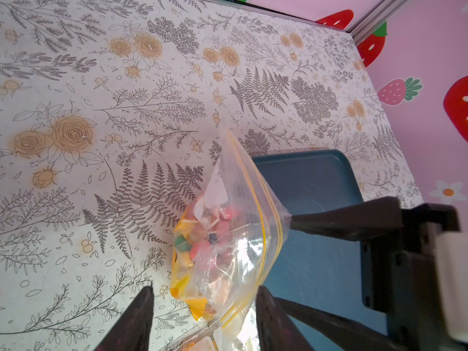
Question: What lateral offset separates the dark blue tray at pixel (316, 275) from the gripper's fingertips?
Answer: right: 166 millimetres

Question: Distance from the jaw tips to the dark blue tray along the approach axis?
Answer: 143 millimetres

